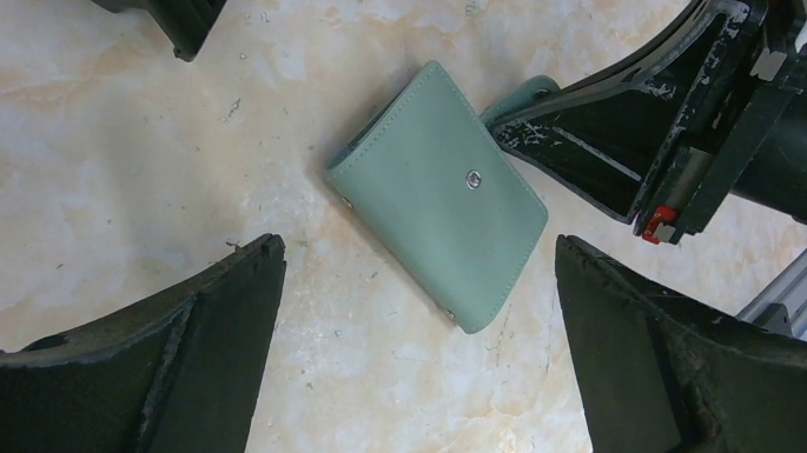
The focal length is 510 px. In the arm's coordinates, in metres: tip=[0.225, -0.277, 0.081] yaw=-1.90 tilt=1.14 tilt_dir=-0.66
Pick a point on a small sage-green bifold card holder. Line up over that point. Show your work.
Small sage-green bifold card holder: at (425, 179)
Spot straight below the gripper: (318, 253)
Offset right in the picture ≈ 0.040 m
Offset up in the picture ≈ 0.032 m
Picture right, in the arm's axes = (cos(yaw), sin(yaw)) = (cos(-1.90), sin(-1.90)) = (-0.323, -0.946)
Picture up, in the arm's axes = (-sin(yaw), cos(yaw)) = (0.946, -0.323)
Move = offset right × picture right + offset up × picture up = 0.040 × (-0.323, -0.946) + 0.032 × (0.946, -0.323) = (0.017, -0.048) m
New position = tip + move = (0.225, -0.277) + (0.017, -0.048) = (0.242, -0.325) m
Length of the move = √(0.017² + (-0.048)²) = 0.051 m
Lined up already (within 0.02 m)? 0.051 ≥ 0.02, so no
